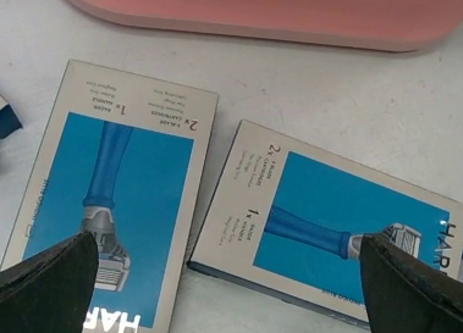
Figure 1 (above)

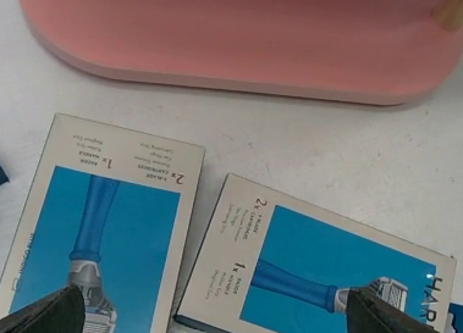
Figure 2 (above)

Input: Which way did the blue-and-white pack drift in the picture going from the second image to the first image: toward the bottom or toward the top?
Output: toward the top
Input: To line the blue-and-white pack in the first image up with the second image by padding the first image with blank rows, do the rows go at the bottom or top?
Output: top
